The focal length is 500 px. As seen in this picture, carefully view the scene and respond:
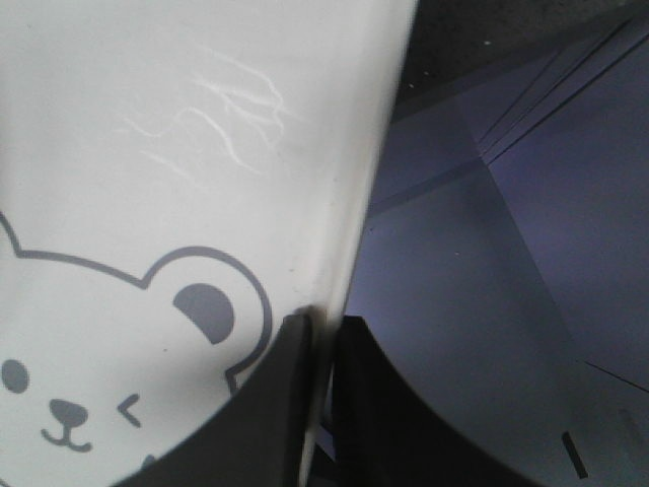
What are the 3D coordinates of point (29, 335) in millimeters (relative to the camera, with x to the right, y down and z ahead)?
(-83, 31, 144)

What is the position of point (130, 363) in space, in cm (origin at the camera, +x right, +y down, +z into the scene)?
(-5.4, 3.9, 14.1)

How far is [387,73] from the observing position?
11.9cm

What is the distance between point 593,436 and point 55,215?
120.3 cm

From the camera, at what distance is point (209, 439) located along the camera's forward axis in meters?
0.068

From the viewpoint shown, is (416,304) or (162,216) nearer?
(162,216)

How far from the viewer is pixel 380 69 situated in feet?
0.392

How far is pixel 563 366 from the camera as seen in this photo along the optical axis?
3.316 ft

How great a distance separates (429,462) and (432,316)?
1.013 meters

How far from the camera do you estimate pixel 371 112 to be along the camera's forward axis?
0.123 meters

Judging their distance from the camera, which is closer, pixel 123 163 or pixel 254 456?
pixel 254 456

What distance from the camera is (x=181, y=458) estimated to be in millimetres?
63

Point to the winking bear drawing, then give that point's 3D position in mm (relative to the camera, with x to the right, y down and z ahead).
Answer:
(113, 336), at (-58, 31, 141)

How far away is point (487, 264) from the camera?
0.997 metres

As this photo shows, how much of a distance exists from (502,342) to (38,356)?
0.990 m

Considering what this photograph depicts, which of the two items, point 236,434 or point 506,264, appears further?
point 506,264

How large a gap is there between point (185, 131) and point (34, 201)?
0.047 m

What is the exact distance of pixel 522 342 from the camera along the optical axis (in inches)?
39.53
